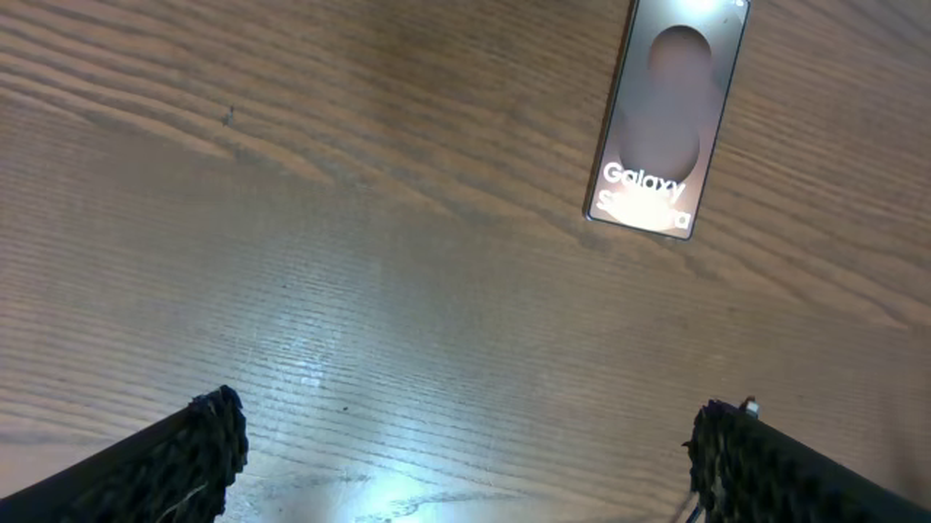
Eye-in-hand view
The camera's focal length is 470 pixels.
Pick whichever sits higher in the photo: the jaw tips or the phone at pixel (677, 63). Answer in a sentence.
The phone at pixel (677, 63) is higher in the photo.
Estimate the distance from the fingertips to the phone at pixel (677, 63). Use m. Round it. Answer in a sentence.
Measured from the fingertips, the phone is 0.30 m away.
